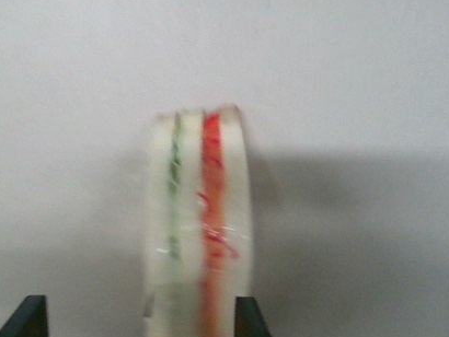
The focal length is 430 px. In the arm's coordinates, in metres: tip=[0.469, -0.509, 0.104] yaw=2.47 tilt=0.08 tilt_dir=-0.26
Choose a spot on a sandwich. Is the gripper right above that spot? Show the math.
Sandwich: at (199, 257)
Going straight down, the gripper lands at: (152, 279)
Offset right in the image ≈ 0.022 m
Offset up in the image ≈ 0.010 m
Image right, in the arm's axes = (cos(yaw), sin(yaw)) = (cos(2.47), sin(2.47)) = (-0.783, 0.622)
Image up, in the arm's axes = (-sin(yaw), cos(yaw)) = (-0.622, -0.783)
Move = offset right * image right + offset up * image up = 0.022 * (-0.783, 0.622) + 0.010 * (-0.622, -0.783) = (-0.023, 0.006) m
Goal = tip + move = (0.469, -0.509) + (-0.023, 0.006) = (0.446, -0.503) m
Distance to move = sqrt((-0.023)^2 + 0.006^2) = 0.024 m
Lined up (within 0.02 m)? 0.024 >= 0.02, so no
